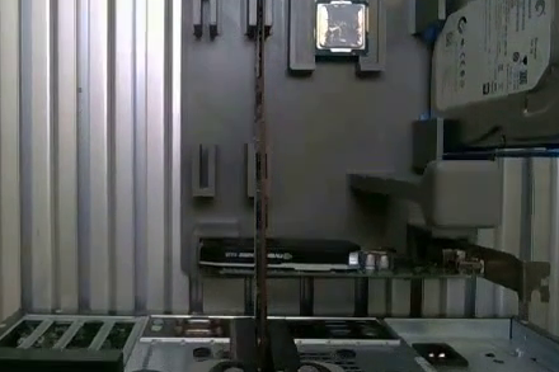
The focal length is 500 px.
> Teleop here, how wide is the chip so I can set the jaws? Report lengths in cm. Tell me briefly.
The estimated width of the chip is 3.4 cm.
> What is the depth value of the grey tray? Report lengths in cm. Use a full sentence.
The z-distance from the camera to the grey tray is 34.1 cm.
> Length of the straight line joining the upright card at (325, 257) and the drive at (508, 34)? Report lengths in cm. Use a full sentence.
A straight line from the upright card to the drive would be 14.9 cm long.
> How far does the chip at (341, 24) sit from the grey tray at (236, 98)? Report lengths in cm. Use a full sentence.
In the real scene, the grey tray and the chip are separated by 8.3 cm, point to point.
